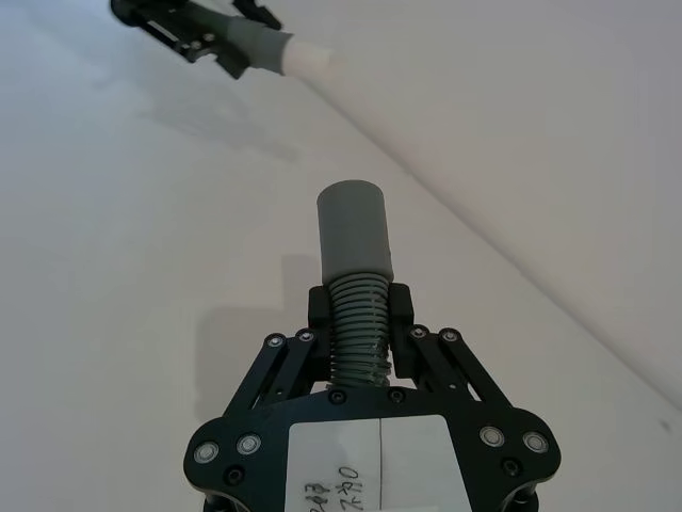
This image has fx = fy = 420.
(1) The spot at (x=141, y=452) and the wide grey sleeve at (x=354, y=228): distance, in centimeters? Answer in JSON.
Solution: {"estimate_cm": 17.7}
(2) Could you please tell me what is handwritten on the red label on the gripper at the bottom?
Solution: The label is white, not red.
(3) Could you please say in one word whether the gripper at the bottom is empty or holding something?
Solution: Holding
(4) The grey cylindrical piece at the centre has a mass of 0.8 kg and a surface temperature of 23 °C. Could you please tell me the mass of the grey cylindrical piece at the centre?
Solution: 0.8 kg
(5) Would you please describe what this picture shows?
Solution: A black gripper with a white label holds a grey cylindrical piece with a ribbed section in front of a plain pale background, while a similar dark device with a grey and white piece appears at the top left.
